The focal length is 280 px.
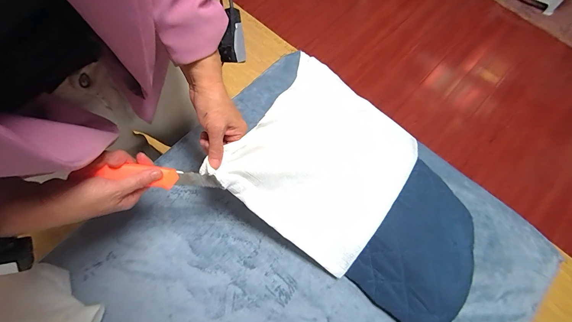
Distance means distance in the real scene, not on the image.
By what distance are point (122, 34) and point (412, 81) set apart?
2.483 m

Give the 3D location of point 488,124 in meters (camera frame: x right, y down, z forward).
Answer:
(1.402, -0.250, 1.945)

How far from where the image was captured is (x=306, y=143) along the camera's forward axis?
0.484 meters

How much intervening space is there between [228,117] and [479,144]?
220.1 cm

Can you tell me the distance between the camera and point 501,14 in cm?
160.8

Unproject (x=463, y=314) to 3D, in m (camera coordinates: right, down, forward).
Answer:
(0.300, 0.259, 0.474)

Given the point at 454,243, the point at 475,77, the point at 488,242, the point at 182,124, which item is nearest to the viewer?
the point at 454,243

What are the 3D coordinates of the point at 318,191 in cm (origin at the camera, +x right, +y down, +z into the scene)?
(5.5, 5.2, 47.2)

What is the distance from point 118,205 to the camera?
350 mm

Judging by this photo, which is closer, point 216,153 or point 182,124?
point 216,153

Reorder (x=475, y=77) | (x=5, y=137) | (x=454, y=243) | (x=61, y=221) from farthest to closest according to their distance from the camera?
(x=475, y=77)
(x=454, y=243)
(x=61, y=221)
(x=5, y=137)

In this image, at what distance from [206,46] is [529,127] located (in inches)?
79.87

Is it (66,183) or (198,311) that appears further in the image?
(198,311)

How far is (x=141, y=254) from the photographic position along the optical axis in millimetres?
489

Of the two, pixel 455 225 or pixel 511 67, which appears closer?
pixel 455 225

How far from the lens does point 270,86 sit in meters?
0.626

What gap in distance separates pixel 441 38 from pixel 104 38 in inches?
81.64

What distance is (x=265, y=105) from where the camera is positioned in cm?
60.6

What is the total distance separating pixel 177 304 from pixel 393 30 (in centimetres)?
217.8

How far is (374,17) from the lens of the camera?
82.30 inches

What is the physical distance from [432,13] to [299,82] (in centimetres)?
166.8

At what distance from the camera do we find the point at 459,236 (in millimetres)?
469

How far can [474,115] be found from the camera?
2069mm
